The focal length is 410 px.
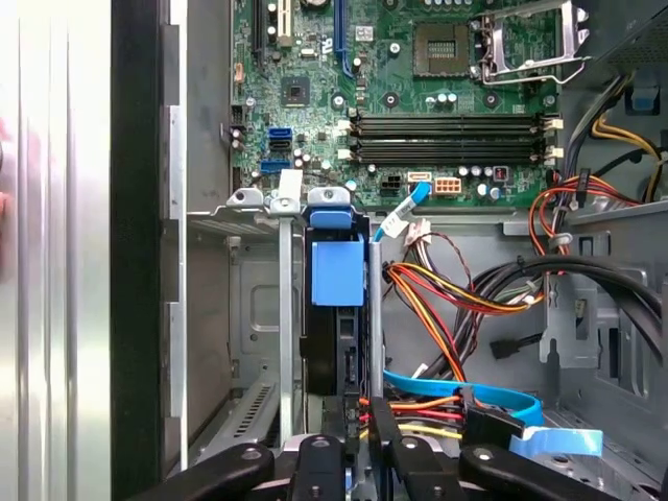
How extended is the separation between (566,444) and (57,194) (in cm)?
37.4

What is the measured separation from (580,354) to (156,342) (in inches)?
9.89

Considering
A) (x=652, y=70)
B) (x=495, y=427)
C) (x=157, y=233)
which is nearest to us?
(x=495, y=427)

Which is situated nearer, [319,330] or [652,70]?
[319,330]

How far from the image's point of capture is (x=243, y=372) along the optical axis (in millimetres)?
320

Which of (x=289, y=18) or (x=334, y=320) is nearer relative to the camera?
(x=334, y=320)

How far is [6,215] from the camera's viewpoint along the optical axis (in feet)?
1.083

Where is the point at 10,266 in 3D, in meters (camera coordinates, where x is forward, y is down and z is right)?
(0.329, 0.009, -0.261)

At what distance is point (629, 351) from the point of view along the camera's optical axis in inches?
11.70

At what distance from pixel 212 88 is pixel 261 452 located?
24.3cm

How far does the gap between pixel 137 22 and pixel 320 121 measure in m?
0.168

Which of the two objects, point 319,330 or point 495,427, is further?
point 319,330

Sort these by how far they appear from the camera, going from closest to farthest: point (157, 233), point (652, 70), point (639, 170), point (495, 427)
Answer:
point (495, 427) < point (157, 233) < point (652, 70) < point (639, 170)

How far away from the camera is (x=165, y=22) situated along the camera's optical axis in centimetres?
15.8

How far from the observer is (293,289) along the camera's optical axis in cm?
17.4

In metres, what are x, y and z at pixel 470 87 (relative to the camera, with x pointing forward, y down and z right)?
(0.307, -0.126, 0.102)

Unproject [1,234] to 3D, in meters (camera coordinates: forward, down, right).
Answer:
(0.330, -0.018, -0.269)

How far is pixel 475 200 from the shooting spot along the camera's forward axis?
30.7 centimetres

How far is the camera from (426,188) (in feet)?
0.865

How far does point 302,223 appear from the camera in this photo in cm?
17.6

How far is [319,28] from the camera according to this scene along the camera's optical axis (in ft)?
1.014

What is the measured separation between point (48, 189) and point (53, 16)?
0.461 feet

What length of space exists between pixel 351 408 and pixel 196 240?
0.139 metres
